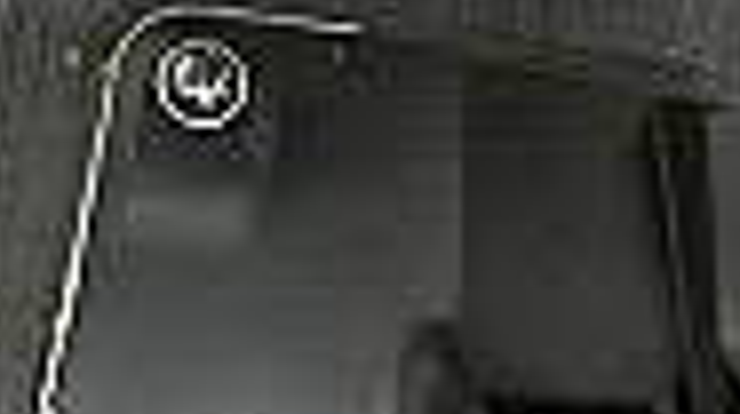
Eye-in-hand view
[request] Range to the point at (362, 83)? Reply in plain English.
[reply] Estimated at 0.471m.
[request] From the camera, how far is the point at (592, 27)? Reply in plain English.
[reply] I'd say 0.847m.
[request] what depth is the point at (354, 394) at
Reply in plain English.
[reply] The depth is 0.428m.
